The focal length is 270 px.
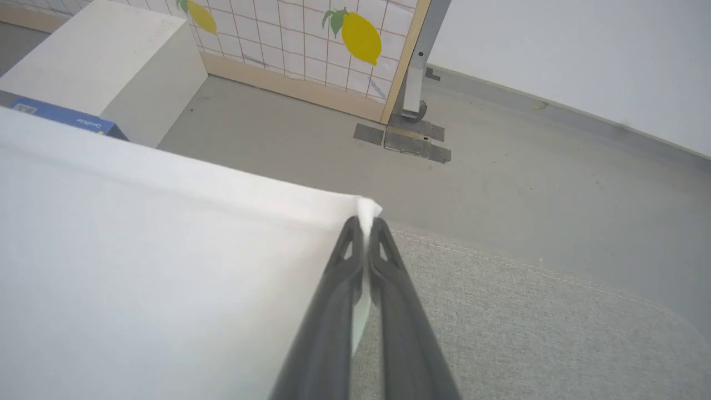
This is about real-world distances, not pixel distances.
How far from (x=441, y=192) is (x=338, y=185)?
240mm

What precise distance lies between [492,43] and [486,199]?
367 millimetres

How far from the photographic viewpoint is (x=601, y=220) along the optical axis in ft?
2.190

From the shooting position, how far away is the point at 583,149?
0.779 meters

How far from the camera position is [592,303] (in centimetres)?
19.9

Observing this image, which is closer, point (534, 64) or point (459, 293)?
point (459, 293)

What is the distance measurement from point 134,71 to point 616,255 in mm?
1092

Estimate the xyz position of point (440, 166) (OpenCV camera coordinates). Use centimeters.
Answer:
(20.7, -8.2, 67.9)

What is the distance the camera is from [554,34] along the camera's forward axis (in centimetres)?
58.4

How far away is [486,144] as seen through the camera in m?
0.735

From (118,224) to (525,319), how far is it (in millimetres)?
280

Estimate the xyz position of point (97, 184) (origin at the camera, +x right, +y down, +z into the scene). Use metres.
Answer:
(-0.184, -0.011, 0.189)

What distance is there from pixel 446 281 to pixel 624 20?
0.723 metres

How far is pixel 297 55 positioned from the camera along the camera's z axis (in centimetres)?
58.9

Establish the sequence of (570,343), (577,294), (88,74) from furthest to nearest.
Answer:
(88,74) > (577,294) > (570,343)

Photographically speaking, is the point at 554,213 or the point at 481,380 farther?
the point at 554,213

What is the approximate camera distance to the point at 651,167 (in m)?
0.784

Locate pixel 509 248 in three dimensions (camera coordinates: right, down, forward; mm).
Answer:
(334, 107, 596)

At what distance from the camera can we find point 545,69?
2.153 feet

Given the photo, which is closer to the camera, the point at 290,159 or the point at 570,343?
the point at 570,343

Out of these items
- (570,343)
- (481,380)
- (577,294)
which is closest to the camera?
(481,380)

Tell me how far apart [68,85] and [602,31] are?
3.424 ft

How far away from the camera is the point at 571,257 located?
60.6cm
